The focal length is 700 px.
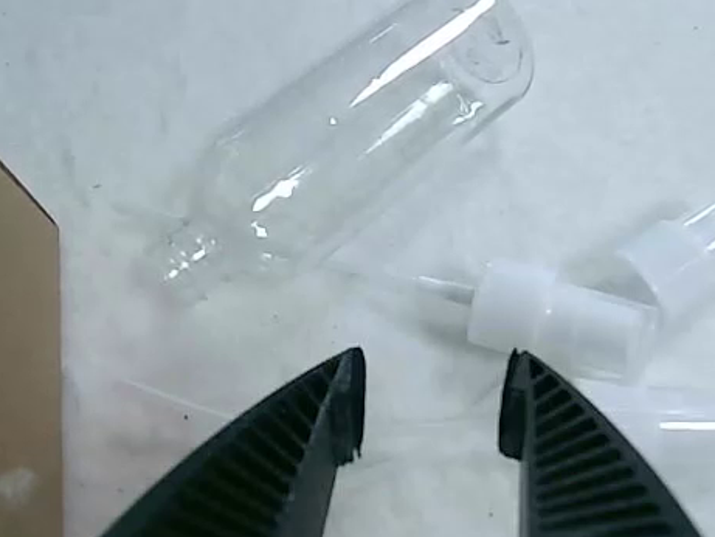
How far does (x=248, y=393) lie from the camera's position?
0.623ft

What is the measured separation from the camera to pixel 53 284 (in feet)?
0.656

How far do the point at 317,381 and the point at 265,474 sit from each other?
0.101ft

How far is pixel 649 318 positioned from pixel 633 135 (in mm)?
67

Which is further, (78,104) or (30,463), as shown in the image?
(78,104)

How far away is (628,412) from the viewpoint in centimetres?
16.5

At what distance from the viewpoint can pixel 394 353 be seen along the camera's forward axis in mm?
192

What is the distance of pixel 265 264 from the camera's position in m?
0.204

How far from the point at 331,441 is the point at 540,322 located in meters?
0.069

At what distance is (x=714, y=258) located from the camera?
0.183 meters

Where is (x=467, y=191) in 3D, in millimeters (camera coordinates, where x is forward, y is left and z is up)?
(209, -33, 23)

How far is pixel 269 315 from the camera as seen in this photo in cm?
19.8

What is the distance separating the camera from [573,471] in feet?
0.333

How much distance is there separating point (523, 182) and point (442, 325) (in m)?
0.051

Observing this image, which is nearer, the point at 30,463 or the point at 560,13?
the point at 30,463

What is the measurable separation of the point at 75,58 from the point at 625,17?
7.14 inches

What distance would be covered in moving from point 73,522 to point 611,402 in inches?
5.37

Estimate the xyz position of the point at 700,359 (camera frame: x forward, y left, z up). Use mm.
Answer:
(184, -91, -24)

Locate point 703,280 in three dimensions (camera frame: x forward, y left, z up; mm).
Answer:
(182, -91, -3)

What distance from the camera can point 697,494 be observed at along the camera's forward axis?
0.172 metres
